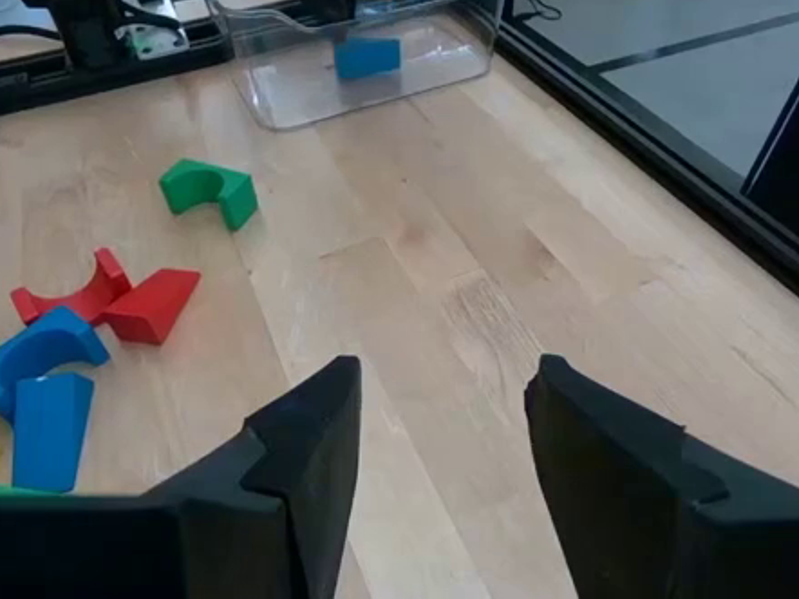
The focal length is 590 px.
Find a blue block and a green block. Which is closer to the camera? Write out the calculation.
Blue block: pixel (56, 342), depth: about 32.1 cm
Green block: pixel (197, 183), depth: about 42.1 cm
Comparison: 32.1 < 42.1
Closer: blue block
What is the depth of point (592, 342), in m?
0.335
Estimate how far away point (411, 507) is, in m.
0.274
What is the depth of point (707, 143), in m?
1.878
